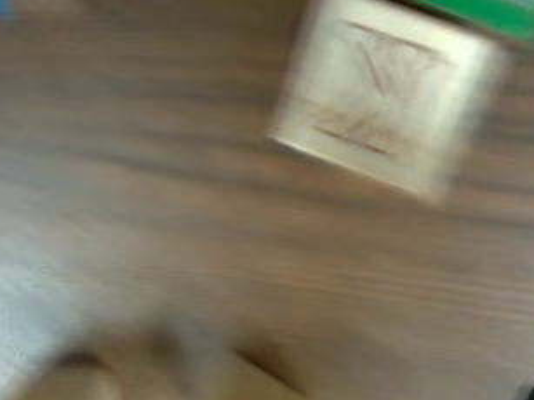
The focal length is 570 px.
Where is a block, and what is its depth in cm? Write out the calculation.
Position in the image: (395, 75)
Edge pixels: (355, 172), (416, 13)
Size in pixels = sqrt((416 - 355)^2 + (172 - 13)^2) = 170 px
Real size: about 3.0 cm
Depth = focal length * real size / size in pixels = 570 * 3.0 / 170 = 10.1 cm
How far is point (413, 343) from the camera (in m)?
0.156
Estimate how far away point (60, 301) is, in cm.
18.2
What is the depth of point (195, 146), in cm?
14.9
